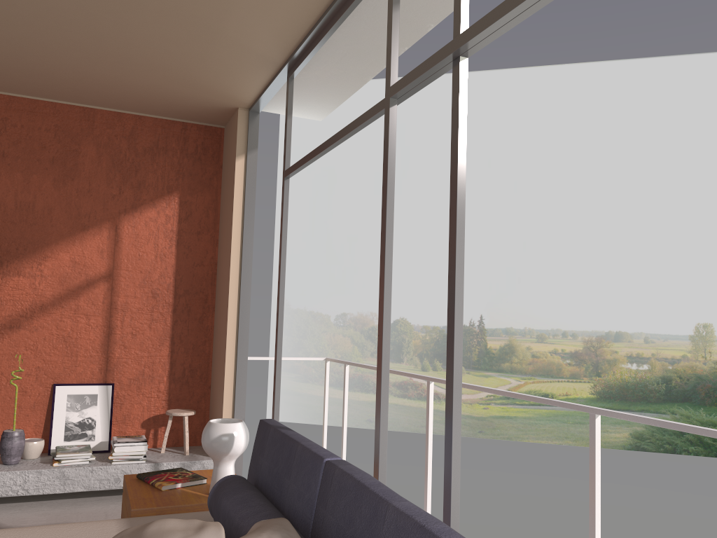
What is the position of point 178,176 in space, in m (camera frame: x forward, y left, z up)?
(5.54, 1.60, 0.82)

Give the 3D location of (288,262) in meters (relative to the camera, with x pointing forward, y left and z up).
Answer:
(23.29, 2.64, 0.25)

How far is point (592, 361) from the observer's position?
2001cm

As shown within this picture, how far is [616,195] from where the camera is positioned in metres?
20.3

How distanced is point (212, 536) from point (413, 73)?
1830 mm

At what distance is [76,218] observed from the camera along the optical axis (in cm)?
519

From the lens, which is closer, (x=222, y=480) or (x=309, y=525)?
(x=309, y=525)

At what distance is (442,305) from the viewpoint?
70.6ft

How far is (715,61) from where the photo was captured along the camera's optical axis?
1981cm

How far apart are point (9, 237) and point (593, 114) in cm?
1961

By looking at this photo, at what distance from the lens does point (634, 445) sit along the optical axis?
63.8 feet

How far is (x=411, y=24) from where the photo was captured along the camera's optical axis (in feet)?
12.1

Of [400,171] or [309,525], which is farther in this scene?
[400,171]

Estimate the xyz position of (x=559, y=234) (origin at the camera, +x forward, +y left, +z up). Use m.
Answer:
(20.66, -6.70, 1.15)

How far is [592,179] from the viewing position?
2053cm

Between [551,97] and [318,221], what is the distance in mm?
9231

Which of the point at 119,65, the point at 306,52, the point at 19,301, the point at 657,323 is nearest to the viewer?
the point at 306,52

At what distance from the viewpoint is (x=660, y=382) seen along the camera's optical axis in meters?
19.4

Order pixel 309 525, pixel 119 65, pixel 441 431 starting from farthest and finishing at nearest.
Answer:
pixel 441 431
pixel 119 65
pixel 309 525

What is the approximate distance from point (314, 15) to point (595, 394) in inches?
745

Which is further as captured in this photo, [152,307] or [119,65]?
[152,307]

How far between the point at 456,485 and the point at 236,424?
1210 mm

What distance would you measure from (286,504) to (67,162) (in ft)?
13.4
